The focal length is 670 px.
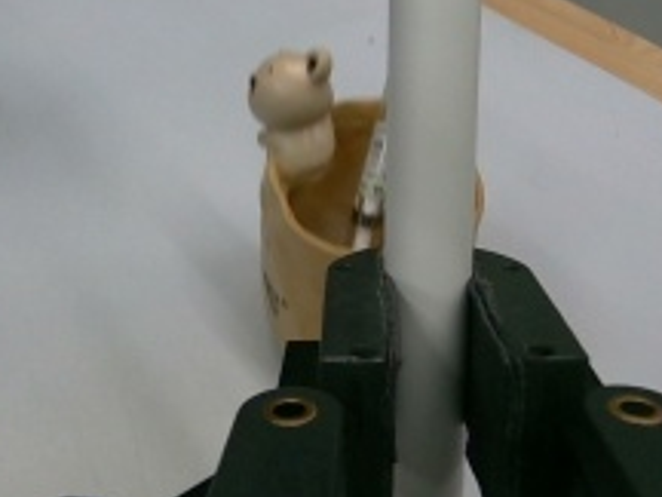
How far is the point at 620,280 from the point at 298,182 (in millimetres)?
155

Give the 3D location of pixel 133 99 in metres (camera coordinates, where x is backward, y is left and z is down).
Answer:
(-0.367, 0.106, -0.080)

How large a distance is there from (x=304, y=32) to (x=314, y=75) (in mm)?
237

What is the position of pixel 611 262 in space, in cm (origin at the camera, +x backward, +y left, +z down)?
(-28.9, -12.4, 0.6)

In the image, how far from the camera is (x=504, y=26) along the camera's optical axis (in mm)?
433

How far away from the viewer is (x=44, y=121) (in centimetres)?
35.3

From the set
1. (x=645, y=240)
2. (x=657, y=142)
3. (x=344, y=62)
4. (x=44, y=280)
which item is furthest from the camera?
(x=344, y=62)

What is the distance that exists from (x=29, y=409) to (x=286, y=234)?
11.7 centimetres

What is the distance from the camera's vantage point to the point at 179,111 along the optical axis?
14.19 inches

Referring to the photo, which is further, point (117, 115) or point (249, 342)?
point (117, 115)

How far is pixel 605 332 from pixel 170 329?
172 mm

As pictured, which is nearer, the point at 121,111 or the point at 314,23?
the point at 121,111

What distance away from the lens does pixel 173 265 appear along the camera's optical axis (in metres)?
0.284

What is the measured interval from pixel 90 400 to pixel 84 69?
0.223 meters

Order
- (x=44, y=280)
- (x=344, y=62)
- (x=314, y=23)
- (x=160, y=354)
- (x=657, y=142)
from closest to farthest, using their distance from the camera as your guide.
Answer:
(x=160, y=354), (x=44, y=280), (x=657, y=142), (x=344, y=62), (x=314, y=23)

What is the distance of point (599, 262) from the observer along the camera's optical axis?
0.289 metres

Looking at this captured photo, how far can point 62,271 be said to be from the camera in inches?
11.06

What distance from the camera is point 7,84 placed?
0.375m

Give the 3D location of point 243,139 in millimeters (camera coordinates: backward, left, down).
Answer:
(-345, 44, -55)

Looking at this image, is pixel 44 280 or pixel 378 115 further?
pixel 44 280

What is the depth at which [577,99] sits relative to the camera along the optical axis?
37.5cm

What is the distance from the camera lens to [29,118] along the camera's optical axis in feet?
1.165

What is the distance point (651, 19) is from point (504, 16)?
1.084m
